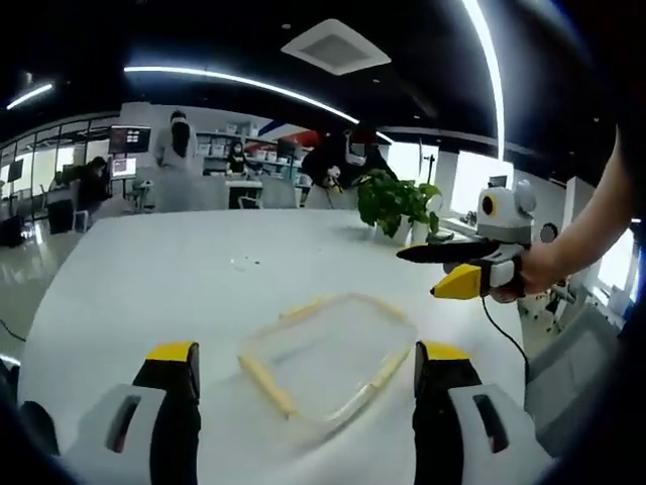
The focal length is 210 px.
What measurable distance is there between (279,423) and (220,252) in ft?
1.41

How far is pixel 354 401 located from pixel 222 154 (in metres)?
5.48

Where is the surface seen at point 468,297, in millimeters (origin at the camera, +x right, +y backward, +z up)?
(127, -141, -44)

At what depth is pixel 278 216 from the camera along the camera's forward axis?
3.190 feet

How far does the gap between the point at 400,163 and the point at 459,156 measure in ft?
5.83

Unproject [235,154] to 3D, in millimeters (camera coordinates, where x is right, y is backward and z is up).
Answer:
(-1700, -4020, 1907)

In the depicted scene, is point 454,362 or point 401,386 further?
point 401,386

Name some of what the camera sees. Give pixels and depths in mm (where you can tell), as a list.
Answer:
- white table (152, 293): 273 mm
- small scrap (240, 264): 448 mm
- clear plastic container (326, 365)
- potted plant (397, 201): 721 mm

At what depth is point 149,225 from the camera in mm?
581

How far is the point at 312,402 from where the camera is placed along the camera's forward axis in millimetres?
172

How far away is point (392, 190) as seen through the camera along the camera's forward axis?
75.1 centimetres

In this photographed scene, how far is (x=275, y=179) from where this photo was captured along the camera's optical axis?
2560 millimetres

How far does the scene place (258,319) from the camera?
287mm

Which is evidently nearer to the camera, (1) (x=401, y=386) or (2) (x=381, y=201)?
(1) (x=401, y=386)

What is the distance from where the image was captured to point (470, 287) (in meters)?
0.14

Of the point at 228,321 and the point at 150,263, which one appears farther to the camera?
the point at 150,263

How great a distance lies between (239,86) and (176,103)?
1.53m

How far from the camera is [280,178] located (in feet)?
8.55
